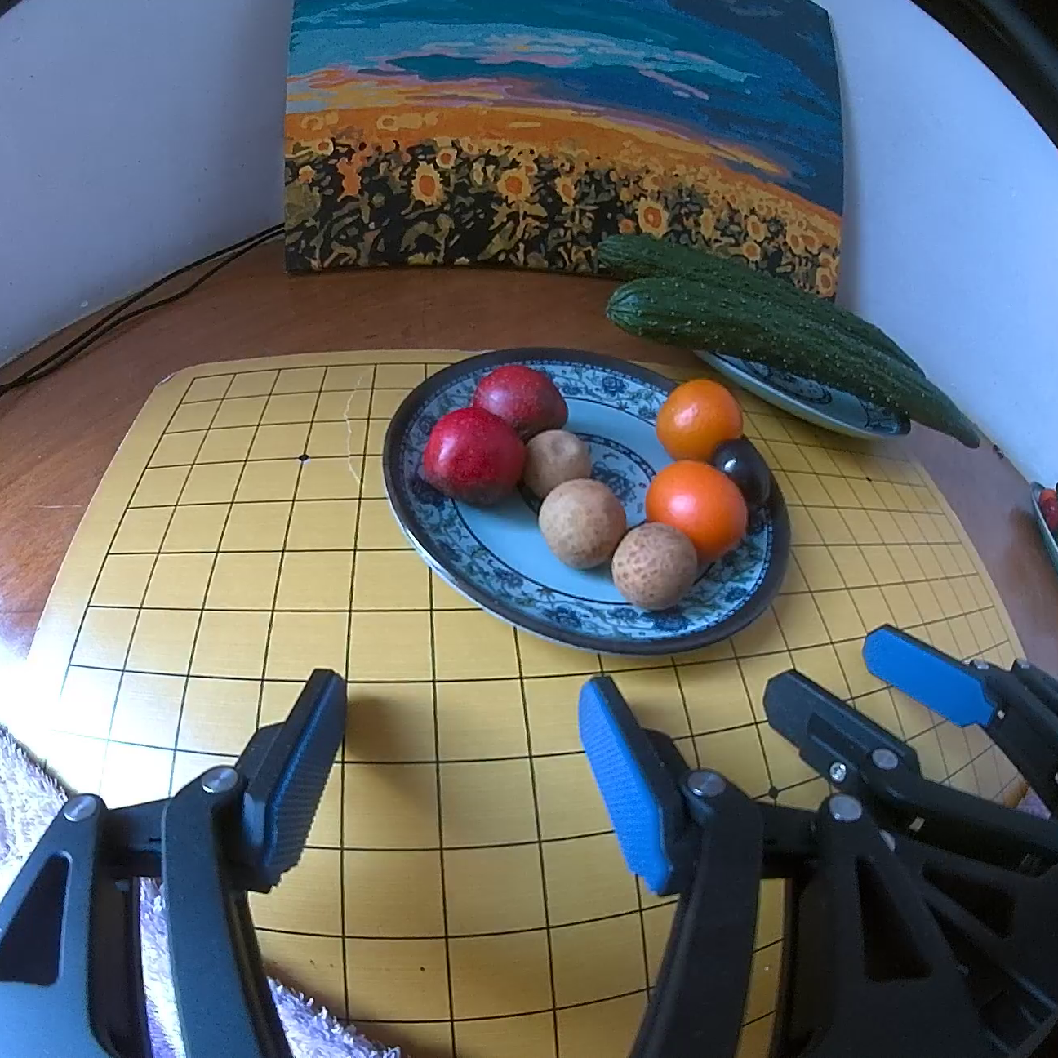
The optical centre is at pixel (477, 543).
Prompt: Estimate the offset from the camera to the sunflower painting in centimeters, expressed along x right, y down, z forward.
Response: (-0.2, -29.7, 25.7)

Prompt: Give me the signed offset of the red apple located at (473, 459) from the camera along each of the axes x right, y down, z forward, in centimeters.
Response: (0.4, -2.7, 14.3)

